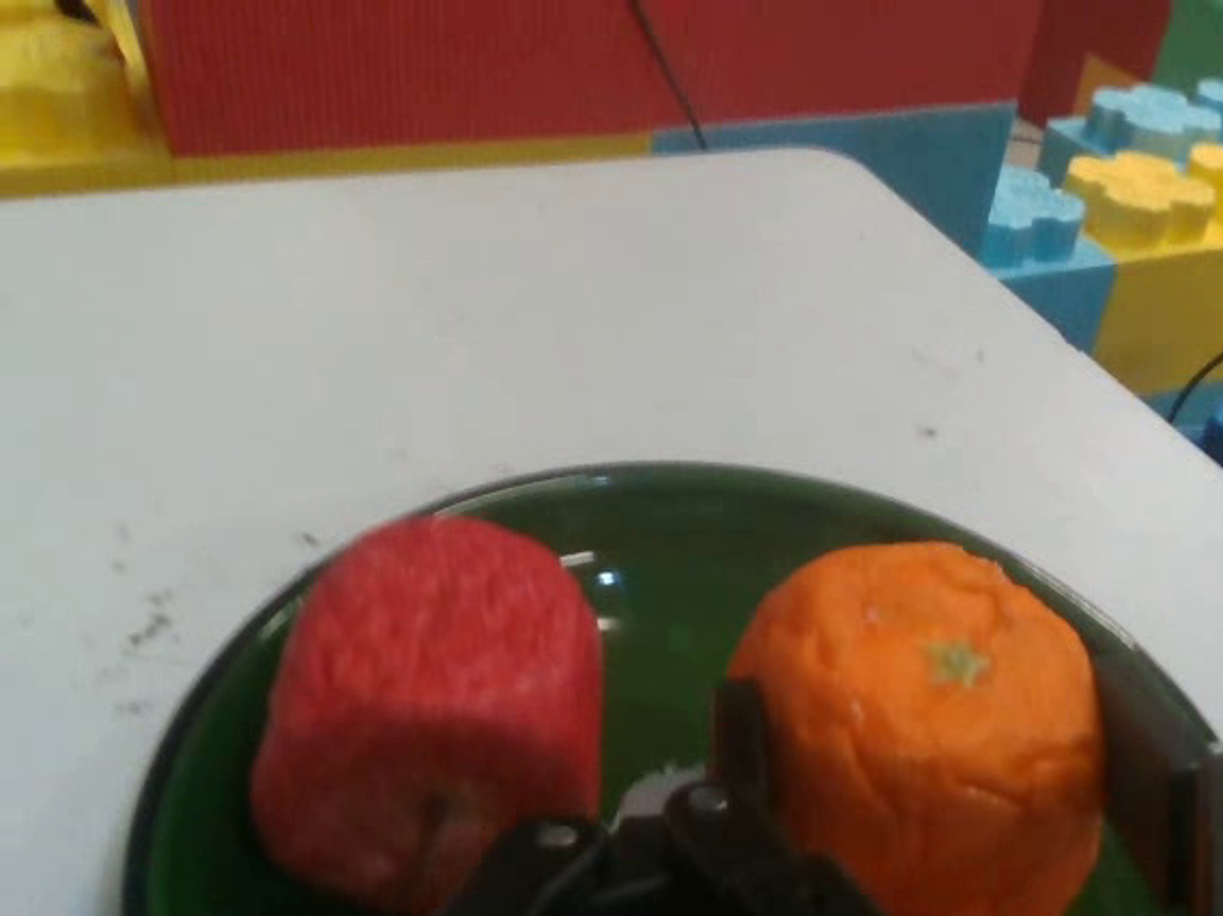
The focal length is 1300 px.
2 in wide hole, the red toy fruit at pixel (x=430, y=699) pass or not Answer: nope
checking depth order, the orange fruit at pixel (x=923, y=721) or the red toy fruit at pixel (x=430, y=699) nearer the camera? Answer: orange fruit
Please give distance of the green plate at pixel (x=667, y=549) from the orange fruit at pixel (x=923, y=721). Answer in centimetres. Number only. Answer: 18.6
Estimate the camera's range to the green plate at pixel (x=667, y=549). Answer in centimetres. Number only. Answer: 34.7
